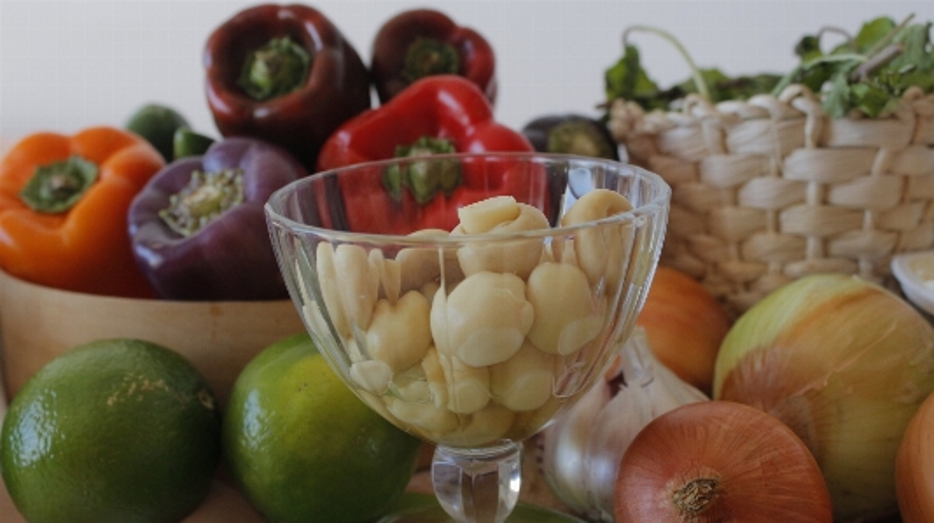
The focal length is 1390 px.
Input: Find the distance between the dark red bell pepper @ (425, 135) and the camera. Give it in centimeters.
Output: ~61 cm
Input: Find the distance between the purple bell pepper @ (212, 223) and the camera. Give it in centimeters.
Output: ~55 cm
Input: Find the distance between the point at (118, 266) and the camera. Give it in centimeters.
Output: ~60 cm
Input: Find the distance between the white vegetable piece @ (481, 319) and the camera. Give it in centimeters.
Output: ~40 cm
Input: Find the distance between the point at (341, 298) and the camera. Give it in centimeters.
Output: ~41 cm
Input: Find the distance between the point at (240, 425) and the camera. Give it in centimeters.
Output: ~48 cm
